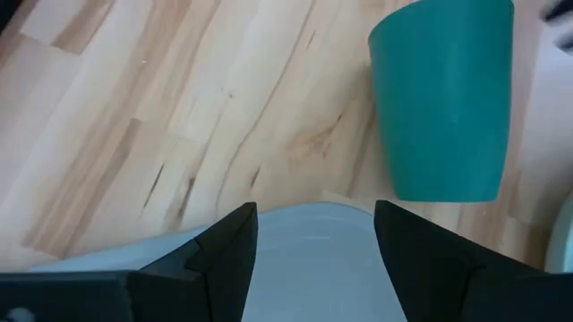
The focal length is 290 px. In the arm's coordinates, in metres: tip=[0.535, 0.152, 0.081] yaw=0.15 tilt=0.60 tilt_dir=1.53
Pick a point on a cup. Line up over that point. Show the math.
Cup: pixel (440, 102)
Spot straight below the gripper: (295, 221)
Offset right in the image ≈ 0.062 m
Offset up in the image ≈ 0.052 m
Image right, in the arm's axes = (cos(yaw), sin(yaw)) = (cos(0.15), sin(0.15)) = (0.989, 0.149)
Image up, in the arm's axes = (-sin(yaw), cos(yaw)) = (-0.149, 0.989)
Move = offset right · image right + offset up · image up = 0.062 · (0.989, 0.149) + 0.052 · (-0.149, 0.989) = (0.054, 0.061) m
Target = tip + move = (0.535, 0.152) + (0.054, 0.061) = (0.589, 0.213) m
Length of the move = √(0.054² + 0.061²) = 0.081 m
Lined up to begin with (within 0.02 m)? 0.081 ≥ 0.02, so no
